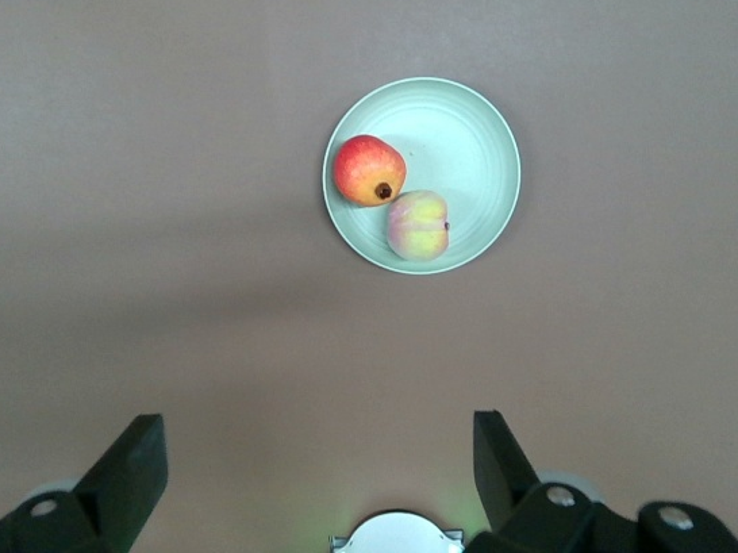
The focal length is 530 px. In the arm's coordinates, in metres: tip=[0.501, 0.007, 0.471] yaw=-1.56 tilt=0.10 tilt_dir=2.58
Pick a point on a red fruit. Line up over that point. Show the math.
Red fruit: at (368, 166)
Where the gripper would land: (362, 202)
Offset right in the picture ≈ 0.009 m
Offset up in the picture ≈ 0.048 m
Picture right, in the arm's axes = (cos(yaw), sin(yaw)) = (cos(-1.56), sin(-1.56)) = (0.011, -1.000)
Picture up, in the arm's axes = (-sin(yaw), cos(yaw)) = (1.000, 0.011)
Move = offset right × picture right + offset up × picture up = 0.009 × (0.011, -1.000) + 0.048 × (1.000, 0.011) = (0.048, -0.008) m
New position = tip + move = (0.501, 0.007) + (0.048, -0.008) = (0.549, -0.001) m
Distance to move = √(0.048² + (-0.008)²) = 0.049 m
Already lined up (within 0.02 m)? 0.049 ≥ 0.02, so no
